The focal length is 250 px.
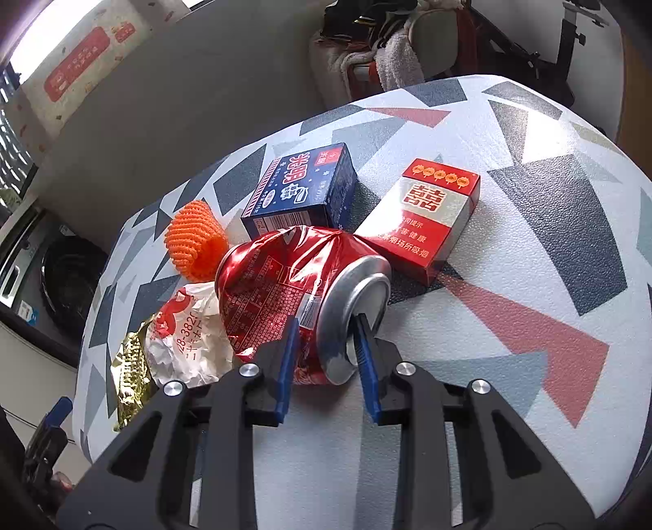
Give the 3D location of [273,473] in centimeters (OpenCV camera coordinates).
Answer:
(-3.3, 13.4, 11.4)

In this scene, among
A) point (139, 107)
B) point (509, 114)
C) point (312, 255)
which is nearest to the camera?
point (312, 255)

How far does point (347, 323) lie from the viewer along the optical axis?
11.5cm

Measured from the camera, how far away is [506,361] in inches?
4.08

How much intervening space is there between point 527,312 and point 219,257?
24.6cm

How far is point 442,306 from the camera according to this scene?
0.138 m

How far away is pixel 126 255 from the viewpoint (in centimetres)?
40.3

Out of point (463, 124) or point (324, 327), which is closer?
point (324, 327)

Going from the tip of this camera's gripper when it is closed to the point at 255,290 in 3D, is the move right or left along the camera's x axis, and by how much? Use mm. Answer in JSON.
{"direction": "left", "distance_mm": 39}

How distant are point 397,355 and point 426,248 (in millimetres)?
73

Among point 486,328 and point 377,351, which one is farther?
point 486,328

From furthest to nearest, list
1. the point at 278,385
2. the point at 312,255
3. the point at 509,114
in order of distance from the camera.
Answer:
the point at 509,114 → the point at 312,255 → the point at 278,385

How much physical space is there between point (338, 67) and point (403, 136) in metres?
0.782

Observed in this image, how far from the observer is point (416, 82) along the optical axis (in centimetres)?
57.8

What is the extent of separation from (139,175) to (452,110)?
117.8 centimetres

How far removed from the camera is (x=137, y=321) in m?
0.262

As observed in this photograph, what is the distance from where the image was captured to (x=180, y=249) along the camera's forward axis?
0.715 feet

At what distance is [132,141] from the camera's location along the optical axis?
739 mm

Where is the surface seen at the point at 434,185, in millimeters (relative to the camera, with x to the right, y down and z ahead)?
(76, -54, 160)

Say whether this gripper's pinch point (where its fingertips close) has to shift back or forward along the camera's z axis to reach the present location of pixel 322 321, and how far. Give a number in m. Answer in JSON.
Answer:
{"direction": "back", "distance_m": 0.021}

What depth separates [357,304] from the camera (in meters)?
0.122

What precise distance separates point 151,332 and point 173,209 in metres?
0.325

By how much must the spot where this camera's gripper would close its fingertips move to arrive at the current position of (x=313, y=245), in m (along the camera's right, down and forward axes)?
(-0.008, -0.045, 0.005)

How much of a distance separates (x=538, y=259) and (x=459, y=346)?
82 mm

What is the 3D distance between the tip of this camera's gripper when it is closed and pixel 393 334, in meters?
0.042

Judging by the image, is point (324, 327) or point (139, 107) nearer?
point (324, 327)

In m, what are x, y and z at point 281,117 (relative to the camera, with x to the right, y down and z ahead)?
(-0.209, -0.674, 1.021)
